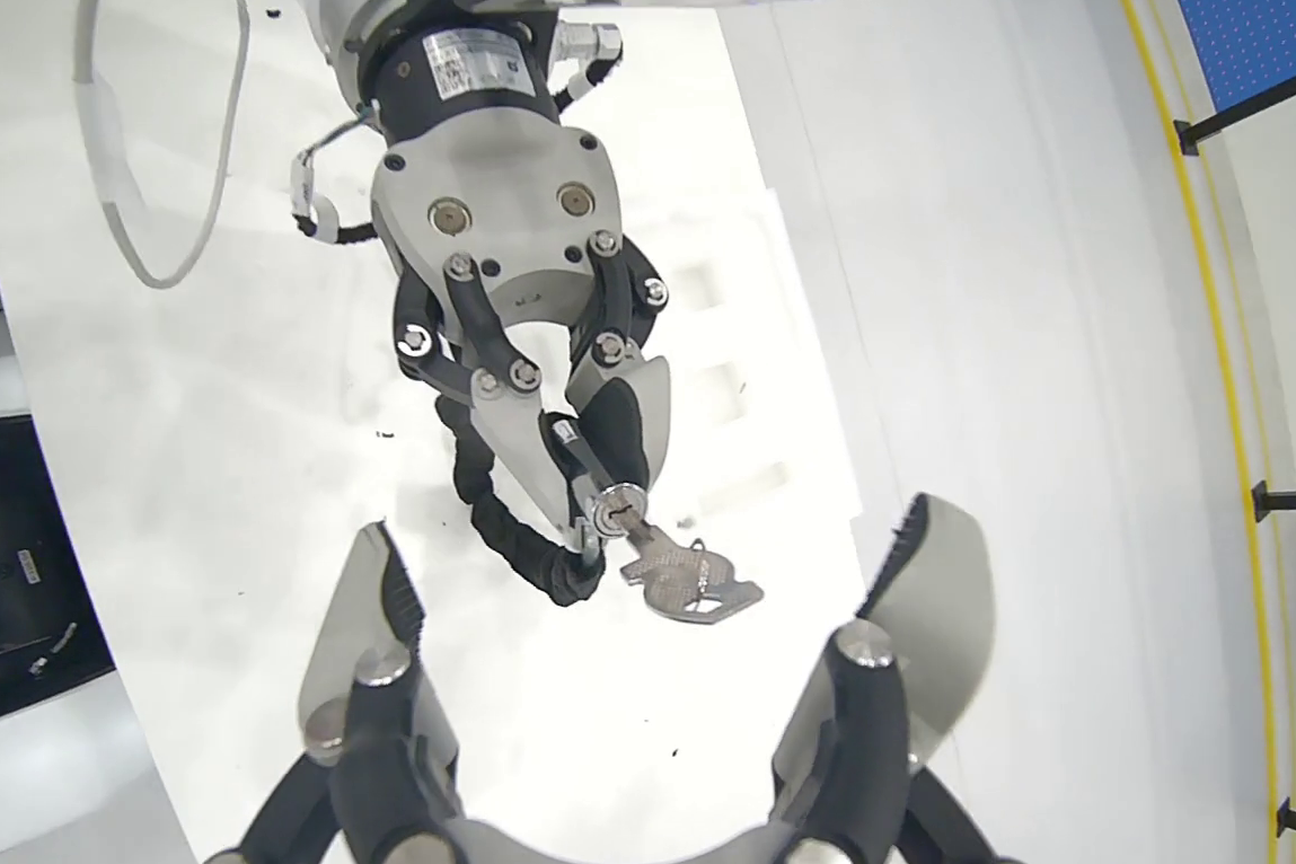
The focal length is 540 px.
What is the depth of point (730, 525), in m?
0.466
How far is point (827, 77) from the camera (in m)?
1.317
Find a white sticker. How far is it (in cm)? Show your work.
Location: (469, 60)
Opposite edges: (430, 66), (523, 61)
Apparent span = √((523 − 430)² + (66 − 61)²) = 93 px
Real span ≈ 2.9 cm
Distance from the camera = focal length × real span / apparent span = 540 × 2.9 / 93 = 16.8 cm
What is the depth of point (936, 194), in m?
1.432
